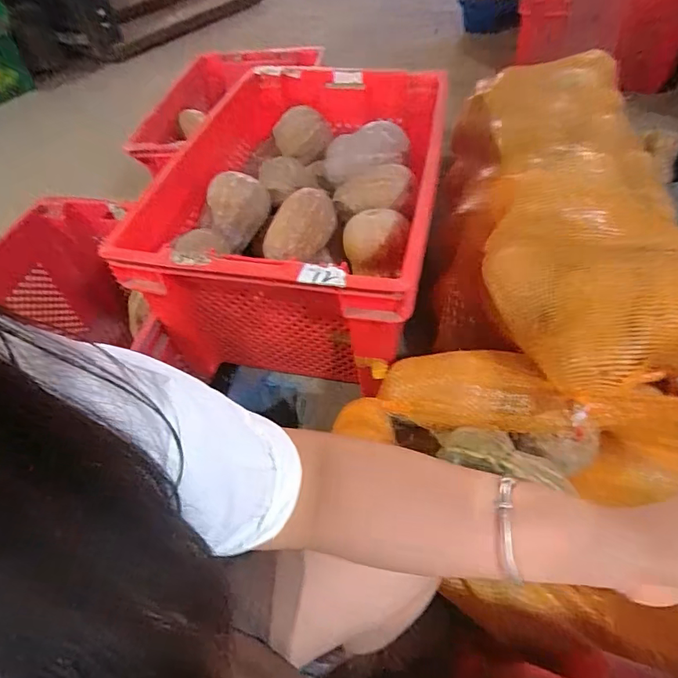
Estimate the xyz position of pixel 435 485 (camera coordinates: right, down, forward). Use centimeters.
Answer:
(6.6, 10.0, 31.8)

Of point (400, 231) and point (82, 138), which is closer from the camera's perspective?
point (400, 231)

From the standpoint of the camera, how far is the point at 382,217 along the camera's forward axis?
27.16 inches

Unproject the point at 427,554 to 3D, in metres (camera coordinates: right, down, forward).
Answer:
(0.059, 0.143, 0.310)

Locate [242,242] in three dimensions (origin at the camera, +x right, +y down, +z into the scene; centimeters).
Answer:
(-16.0, -16.0, 77.8)

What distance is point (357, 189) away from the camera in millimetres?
808

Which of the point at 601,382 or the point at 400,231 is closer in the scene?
the point at 601,382

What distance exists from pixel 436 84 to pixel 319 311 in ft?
1.86

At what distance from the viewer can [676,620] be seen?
0.49 m

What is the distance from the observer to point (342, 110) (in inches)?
41.40

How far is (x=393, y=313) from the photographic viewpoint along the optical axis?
0.59m

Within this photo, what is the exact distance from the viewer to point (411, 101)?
98.6cm

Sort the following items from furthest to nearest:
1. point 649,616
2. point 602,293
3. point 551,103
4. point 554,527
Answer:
point 551,103 > point 602,293 > point 649,616 > point 554,527

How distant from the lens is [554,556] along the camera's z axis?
285 millimetres

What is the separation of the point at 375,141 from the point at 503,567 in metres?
0.73

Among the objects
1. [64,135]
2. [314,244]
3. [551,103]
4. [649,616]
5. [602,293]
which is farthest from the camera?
[64,135]

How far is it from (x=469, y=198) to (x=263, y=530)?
0.73 meters

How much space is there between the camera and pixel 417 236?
1.783 feet

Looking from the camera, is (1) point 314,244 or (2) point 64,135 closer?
(1) point 314,244

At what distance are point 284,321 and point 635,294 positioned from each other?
0.48m

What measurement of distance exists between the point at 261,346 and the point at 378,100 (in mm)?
604

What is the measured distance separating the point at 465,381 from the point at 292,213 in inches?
14.25

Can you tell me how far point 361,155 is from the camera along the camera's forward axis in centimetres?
83.1
